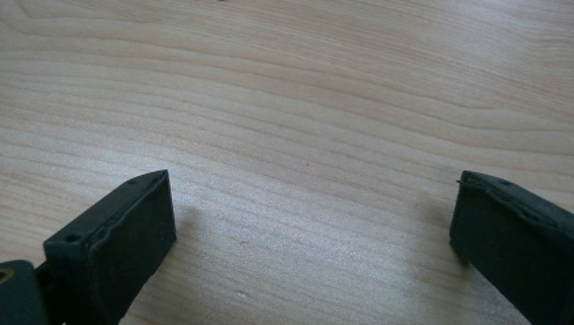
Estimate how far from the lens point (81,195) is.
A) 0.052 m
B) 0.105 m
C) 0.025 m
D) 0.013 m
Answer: B
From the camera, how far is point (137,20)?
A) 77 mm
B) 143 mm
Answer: B
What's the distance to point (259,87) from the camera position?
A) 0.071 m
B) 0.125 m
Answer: B
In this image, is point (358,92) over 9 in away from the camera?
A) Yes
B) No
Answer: B
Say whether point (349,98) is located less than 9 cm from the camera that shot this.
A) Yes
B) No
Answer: B
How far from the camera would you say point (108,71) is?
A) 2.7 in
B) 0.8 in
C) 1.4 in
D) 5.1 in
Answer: D
